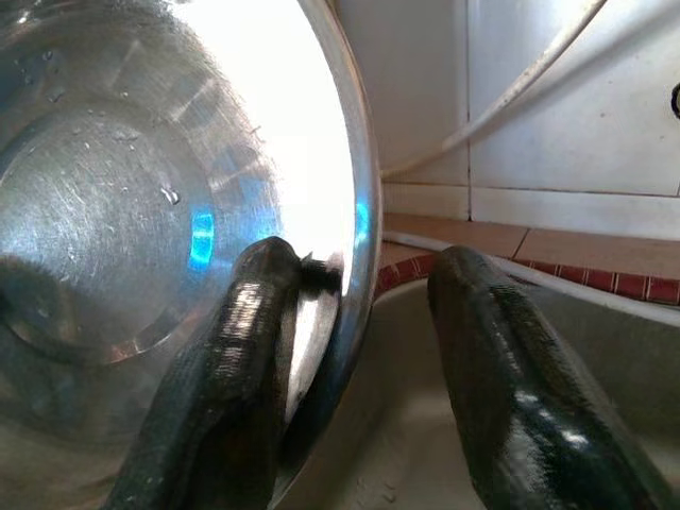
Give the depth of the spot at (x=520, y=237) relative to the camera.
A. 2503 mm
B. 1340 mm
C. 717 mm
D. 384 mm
D
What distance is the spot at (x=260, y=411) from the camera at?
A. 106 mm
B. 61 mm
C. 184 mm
B
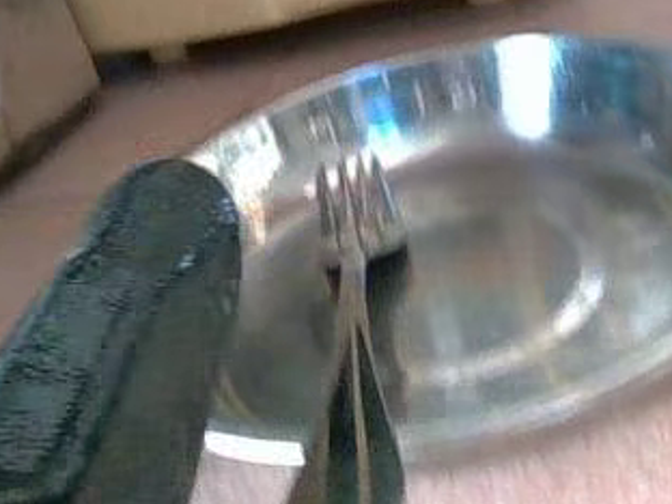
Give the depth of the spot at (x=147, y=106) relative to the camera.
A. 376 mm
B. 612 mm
A
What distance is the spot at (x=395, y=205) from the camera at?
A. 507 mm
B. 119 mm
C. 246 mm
C
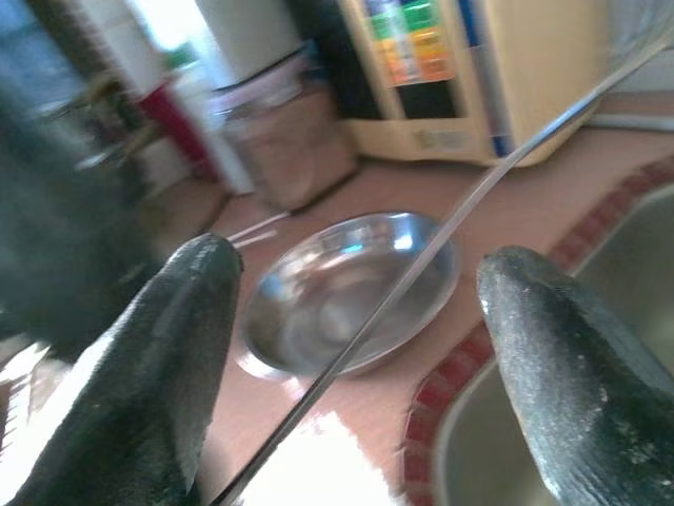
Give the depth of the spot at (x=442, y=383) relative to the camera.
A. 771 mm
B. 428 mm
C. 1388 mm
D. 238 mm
D
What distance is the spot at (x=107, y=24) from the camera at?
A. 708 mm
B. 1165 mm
A
